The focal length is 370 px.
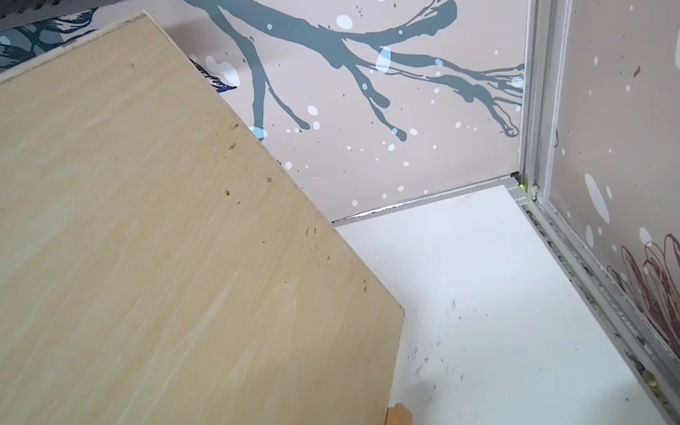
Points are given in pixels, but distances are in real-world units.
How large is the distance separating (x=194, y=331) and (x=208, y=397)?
32mm

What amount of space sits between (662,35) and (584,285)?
9.97 inches

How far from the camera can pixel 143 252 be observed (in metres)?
0.196

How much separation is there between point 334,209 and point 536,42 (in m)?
0.367

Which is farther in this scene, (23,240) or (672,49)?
(672,49)

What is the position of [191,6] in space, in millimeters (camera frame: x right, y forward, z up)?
(-166, 468, 219)

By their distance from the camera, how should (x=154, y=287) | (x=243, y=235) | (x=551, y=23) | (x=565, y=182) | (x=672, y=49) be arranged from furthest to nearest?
(x=565, y=182)
(x=551, y=23)
(x=672, y=49)
(x=243, y=235)
(x=154, y=287)

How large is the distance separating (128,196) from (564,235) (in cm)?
52.4

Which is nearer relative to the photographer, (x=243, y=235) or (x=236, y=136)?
(x=243, y=235)

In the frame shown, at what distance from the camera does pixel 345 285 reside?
0.306 m

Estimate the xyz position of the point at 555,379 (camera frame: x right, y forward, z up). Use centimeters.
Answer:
(20.6, 31.4, -14.9)

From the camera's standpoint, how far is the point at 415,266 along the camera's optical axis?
472 millimetres

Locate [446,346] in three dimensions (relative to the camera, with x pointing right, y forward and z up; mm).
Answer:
(117, 374, -135)

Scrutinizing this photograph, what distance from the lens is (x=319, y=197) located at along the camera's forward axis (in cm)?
60.9

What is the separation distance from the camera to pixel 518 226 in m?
0.475

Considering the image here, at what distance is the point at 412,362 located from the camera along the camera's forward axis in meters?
0.371

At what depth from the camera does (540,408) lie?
0.300 meters

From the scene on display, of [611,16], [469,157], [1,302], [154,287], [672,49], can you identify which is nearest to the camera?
[1,302]

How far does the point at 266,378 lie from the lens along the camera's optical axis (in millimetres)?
220

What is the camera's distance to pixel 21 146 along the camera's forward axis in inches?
6.92

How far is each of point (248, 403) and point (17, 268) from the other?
118 millimetres

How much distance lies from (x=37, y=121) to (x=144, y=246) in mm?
65

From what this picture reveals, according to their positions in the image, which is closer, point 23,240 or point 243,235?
point 23,240
